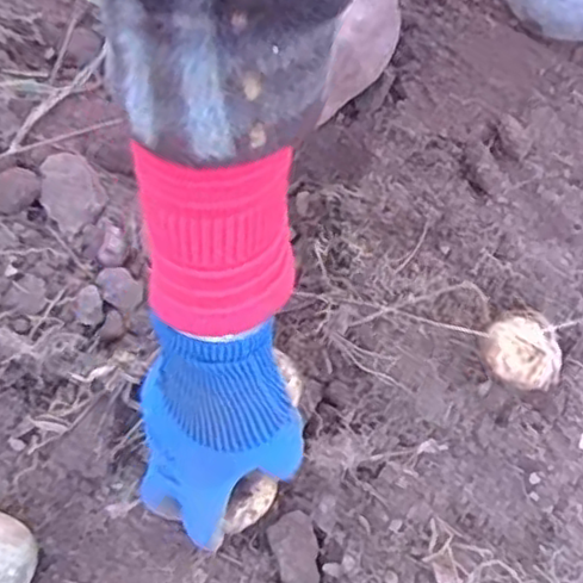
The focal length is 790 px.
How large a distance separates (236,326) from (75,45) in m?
0.289

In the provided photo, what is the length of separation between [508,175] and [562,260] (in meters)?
0.070

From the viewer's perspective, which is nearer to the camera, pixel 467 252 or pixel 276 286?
pixel 276 286

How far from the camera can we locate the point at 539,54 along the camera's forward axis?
1.946ft

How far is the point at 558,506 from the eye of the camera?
0.482 m

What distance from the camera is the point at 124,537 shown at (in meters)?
0.498

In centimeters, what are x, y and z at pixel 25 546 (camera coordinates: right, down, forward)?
(-15.5, 14.9, 45.6)

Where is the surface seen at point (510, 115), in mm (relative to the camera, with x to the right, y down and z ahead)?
(158, -126, 570)

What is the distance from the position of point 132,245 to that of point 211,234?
0.713 ft

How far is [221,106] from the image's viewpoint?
0.955 feet

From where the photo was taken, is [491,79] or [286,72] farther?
[491,79]

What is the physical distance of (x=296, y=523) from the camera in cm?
49.5

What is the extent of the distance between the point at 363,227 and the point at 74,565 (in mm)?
290

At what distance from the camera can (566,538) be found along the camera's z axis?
1.559 ft

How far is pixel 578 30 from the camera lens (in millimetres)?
585

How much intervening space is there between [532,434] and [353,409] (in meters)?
0.115

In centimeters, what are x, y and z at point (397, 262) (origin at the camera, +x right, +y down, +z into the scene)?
(7.2, -1.9, 53.2)

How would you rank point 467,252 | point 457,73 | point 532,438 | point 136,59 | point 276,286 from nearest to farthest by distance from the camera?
point 136,59 < point 276,286 < point 532,438 < point 467,252 < point 457,73

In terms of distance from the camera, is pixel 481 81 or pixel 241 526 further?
pixel 481 81

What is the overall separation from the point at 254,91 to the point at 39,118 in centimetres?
28.6

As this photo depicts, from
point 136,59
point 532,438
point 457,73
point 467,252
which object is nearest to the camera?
point 136,59

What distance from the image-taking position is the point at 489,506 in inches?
19.26

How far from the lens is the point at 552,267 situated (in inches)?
20.98
